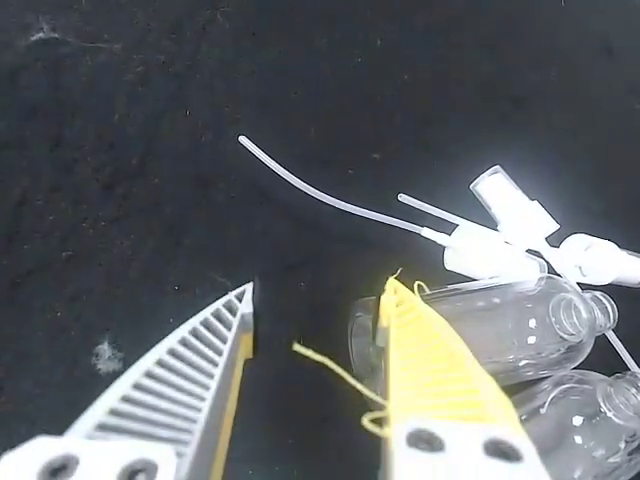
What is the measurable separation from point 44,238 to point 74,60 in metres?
0.10

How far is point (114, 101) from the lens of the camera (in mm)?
218

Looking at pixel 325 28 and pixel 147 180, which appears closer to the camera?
pixel 147 180

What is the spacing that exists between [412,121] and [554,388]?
0.14 metres

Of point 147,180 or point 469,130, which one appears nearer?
point 147,180

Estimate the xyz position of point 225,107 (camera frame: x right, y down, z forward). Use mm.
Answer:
(-42, -63, 228)

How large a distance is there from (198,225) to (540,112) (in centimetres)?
20.8

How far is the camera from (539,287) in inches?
7.68

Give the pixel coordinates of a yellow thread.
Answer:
(336, 369)

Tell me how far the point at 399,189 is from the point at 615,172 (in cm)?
13.5

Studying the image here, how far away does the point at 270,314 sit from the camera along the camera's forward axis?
0.19 metres

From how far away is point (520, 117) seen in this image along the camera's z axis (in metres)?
0.26

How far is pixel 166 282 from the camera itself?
0.617 feet

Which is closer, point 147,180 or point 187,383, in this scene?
point 187,383

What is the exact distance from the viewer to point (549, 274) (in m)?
0.21

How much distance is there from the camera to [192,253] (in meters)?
0.20

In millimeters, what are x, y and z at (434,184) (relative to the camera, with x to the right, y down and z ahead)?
(64, -25, 233)

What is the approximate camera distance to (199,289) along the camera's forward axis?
0.621 ft
